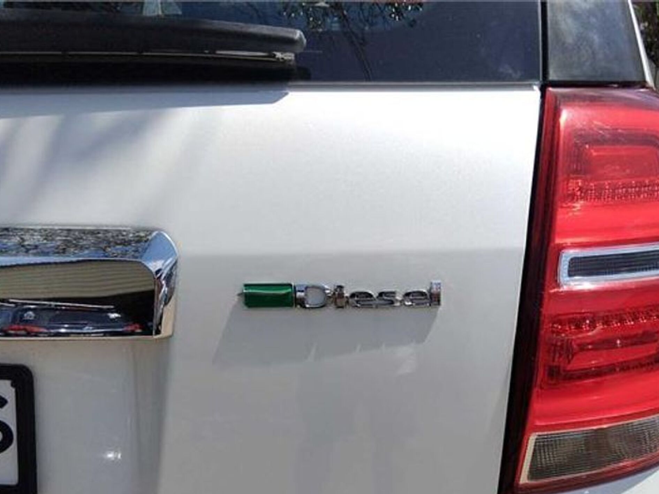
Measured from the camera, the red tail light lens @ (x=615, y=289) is 127 cm away.
